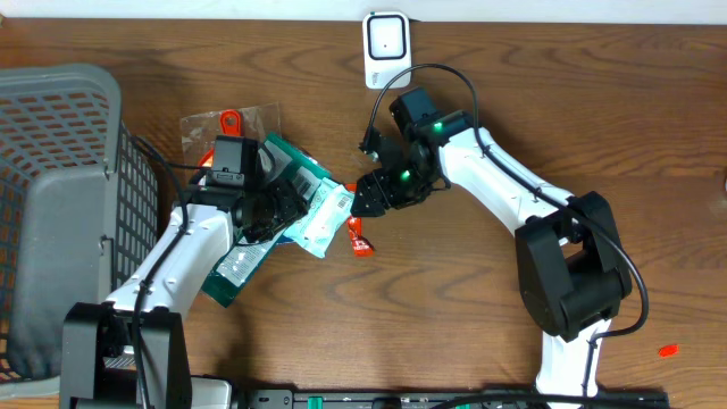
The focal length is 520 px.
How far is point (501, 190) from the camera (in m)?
0.550
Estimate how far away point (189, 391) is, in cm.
48.5
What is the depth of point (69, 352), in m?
0.428
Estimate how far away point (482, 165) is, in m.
0.585
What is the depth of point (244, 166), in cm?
69.4
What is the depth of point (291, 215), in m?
0.773
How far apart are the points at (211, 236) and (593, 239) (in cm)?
40.1
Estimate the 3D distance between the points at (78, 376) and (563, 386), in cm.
51.9
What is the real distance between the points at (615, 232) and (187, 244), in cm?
42.4
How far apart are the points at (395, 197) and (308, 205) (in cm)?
15.5
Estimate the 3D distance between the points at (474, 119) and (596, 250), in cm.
21.9
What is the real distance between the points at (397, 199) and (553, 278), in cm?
33.2
